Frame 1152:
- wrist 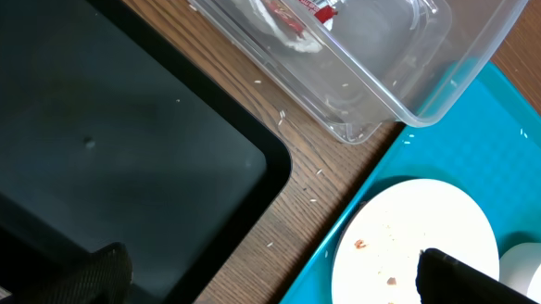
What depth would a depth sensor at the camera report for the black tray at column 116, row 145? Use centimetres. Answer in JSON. {"estimate_cm": 23.9}
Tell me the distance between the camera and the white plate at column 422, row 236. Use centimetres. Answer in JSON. {"estimate_cm": 29.8}
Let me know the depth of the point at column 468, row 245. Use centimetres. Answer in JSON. {"estimate_cm": 30.3}
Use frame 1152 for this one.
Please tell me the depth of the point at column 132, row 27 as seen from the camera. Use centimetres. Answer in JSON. {"estimate_cm": 23.5}
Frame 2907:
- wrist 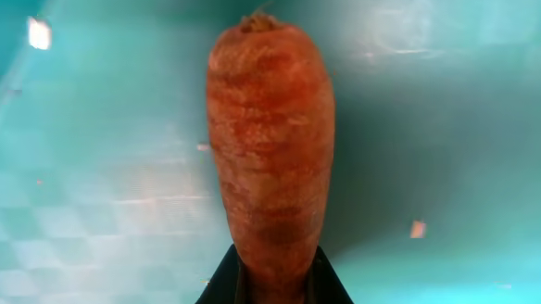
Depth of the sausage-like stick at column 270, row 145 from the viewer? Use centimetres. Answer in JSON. {"estimate_cm": 5.8}
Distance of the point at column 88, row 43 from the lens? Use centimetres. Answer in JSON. {"estimate_cm": 7.4}
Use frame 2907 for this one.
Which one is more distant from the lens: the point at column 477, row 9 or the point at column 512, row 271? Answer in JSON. {"estimate": "point at column 512, row 271"}
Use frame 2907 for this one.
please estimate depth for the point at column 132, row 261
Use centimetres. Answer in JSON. {"estimate_cm": 10.3}
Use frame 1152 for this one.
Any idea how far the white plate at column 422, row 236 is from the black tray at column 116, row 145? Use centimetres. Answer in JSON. {"estimate_cm": 29.6}
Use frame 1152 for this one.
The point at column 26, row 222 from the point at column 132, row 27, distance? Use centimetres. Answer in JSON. {"estimate_cm": 16.7}
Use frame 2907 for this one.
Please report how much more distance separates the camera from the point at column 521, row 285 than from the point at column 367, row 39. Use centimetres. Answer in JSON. {"estimate_cm": 3.2}
